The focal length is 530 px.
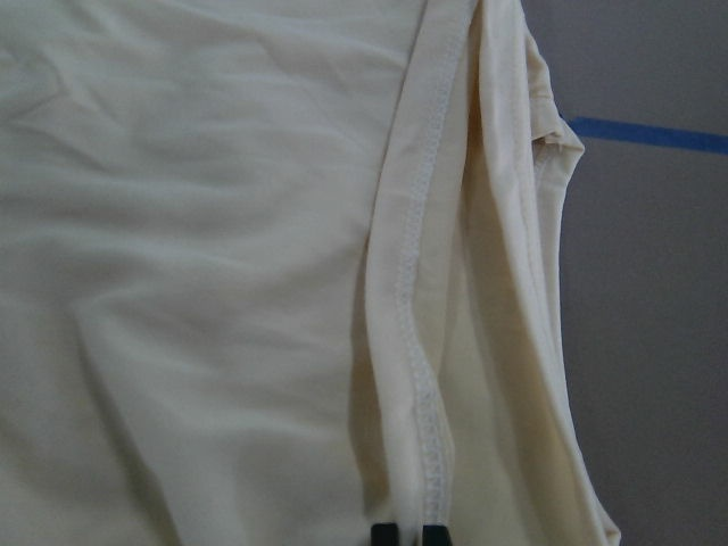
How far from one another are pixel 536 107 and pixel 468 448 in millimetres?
142

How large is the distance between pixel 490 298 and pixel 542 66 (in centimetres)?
11.1

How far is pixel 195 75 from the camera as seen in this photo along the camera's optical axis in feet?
0.712

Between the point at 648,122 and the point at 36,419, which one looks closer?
the point at 36,419

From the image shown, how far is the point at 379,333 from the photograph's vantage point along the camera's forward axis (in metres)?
0.178

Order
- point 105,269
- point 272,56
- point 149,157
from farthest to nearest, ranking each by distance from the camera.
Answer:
1. point 272,56
2. point 149,157
3. point 105,269

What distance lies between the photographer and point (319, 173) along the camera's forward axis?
204 mm

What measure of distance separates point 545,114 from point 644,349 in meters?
0.104

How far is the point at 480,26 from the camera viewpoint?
0.750 ft

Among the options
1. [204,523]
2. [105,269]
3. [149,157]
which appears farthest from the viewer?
[149,157]

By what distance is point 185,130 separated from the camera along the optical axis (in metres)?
0.209

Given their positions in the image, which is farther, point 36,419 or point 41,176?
point 41,176

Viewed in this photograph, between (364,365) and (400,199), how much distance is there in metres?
0.064

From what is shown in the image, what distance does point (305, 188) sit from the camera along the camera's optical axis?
20.0cm

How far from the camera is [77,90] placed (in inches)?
8.30

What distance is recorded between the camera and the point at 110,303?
0.586ft

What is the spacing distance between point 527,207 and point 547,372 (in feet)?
0.210

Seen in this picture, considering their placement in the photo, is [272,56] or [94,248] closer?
[94,248]

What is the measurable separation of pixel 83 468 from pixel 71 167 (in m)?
0.109

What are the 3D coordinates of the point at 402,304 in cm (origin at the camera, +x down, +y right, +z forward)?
(1.2, 1.3, 18.3)

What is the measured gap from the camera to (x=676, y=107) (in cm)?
24.5

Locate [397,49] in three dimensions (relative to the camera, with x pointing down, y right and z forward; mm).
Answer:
(-97, 14, 231)

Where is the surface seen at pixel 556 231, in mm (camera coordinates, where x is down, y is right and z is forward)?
(-16, 76, 210)
